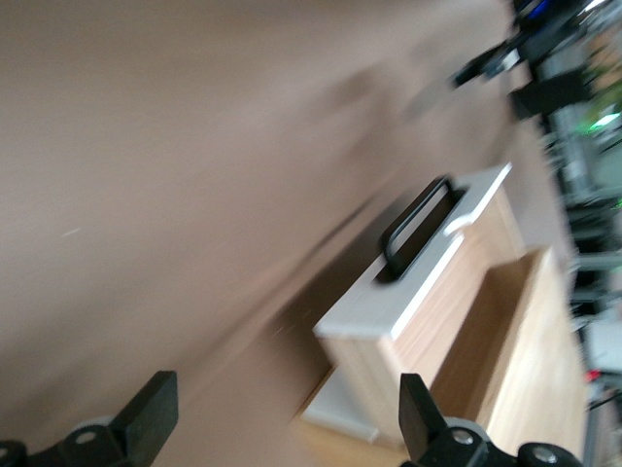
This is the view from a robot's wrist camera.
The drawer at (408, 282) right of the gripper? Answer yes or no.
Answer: yes
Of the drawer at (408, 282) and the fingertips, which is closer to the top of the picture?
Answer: The drawer at (408, 282) is nearer the top of the picture than the fingertips.
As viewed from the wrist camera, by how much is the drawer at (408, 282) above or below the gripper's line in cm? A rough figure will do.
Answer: Move 1 cm up.
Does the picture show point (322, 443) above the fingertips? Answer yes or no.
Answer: No.
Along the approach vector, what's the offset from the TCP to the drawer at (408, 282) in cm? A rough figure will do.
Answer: That'd be 17 cm.
